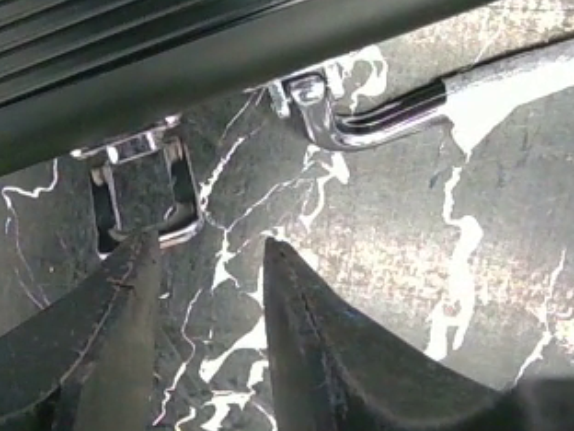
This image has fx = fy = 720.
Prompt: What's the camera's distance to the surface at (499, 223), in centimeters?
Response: about 23.6 cm

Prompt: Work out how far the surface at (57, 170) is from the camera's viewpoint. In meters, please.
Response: about 0.220 m

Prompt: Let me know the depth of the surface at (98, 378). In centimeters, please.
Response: about 8.1 cm

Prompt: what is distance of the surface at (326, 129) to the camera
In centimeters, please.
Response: about 20.3 cm

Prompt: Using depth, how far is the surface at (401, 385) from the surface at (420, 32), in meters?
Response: about 0.159 m

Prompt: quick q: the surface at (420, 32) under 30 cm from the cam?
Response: yes

